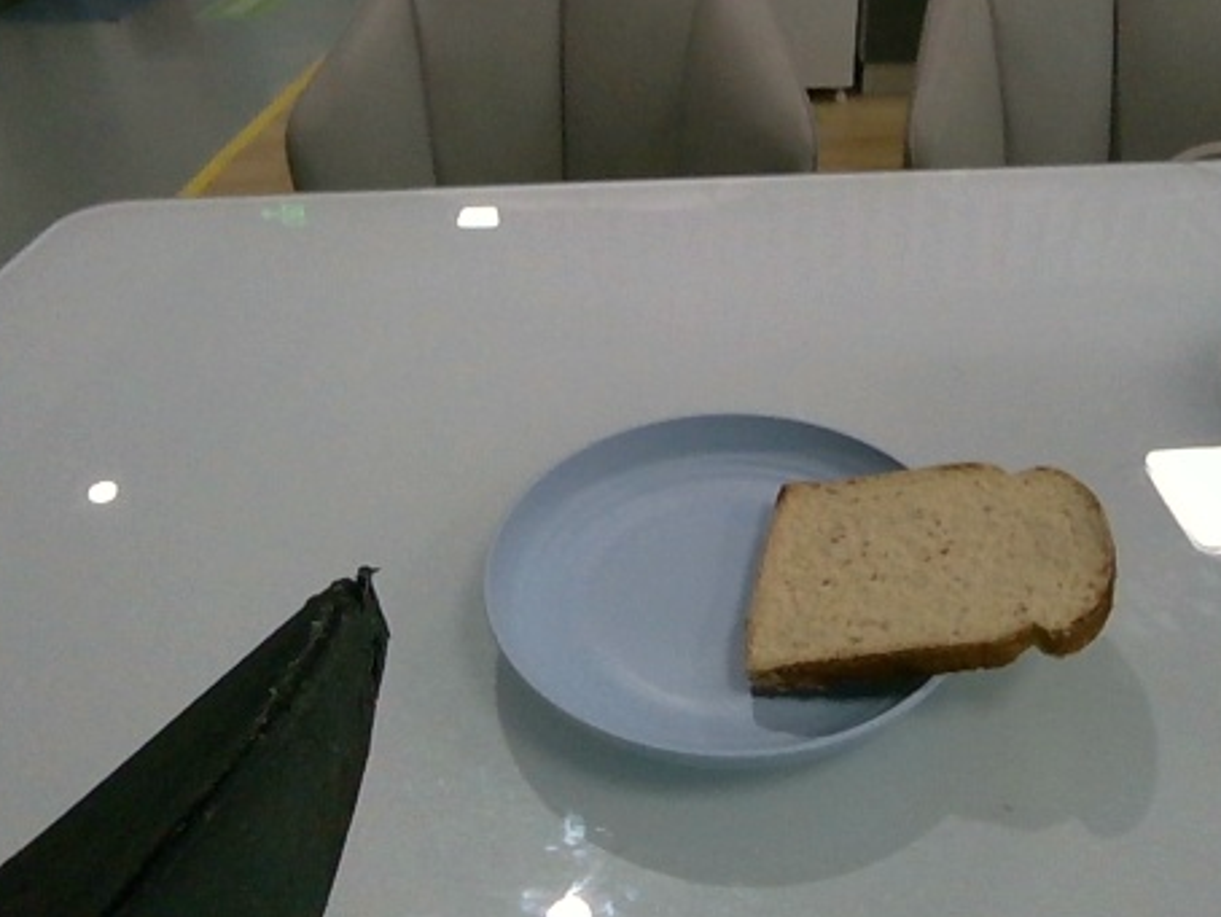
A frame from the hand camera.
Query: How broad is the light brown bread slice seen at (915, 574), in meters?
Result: The real width of the light brown bread slice seen at (915, 574) is roughly 0.133 meters.
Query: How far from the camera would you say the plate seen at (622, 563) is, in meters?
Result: In camera coordinates, the plate seen at (622, 563) has a depth of 0.468 meters.
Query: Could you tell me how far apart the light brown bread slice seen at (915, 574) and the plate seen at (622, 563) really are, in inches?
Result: Measured in 3D, the distance from the light brown bread slice seen at (915, 574) to the plate seen at (622, 563) is 5.2 inches.
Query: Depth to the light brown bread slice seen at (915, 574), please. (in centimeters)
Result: The estimated depth of the light brown bread slice seen at (915, 574) from the camera is 40.3 centimeters.
